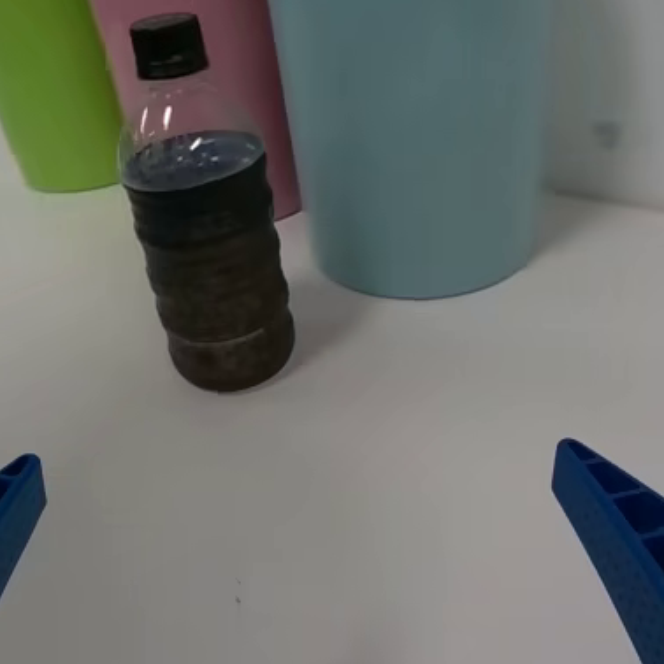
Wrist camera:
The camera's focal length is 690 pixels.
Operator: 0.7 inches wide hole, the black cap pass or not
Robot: no
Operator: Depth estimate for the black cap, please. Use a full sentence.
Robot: The camera is separated from the black cap by 11.2 inches.
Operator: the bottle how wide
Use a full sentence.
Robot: The true width of the bottle is 2.5 inches.
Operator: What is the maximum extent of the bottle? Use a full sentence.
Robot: The object referred to as the bottle is roughly 7.3 inches long.
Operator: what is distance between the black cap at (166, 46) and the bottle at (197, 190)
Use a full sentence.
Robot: The real-world distance between the black cap at (166, 46) and the bottle at (197, 190) is approximately 2.4 inches.
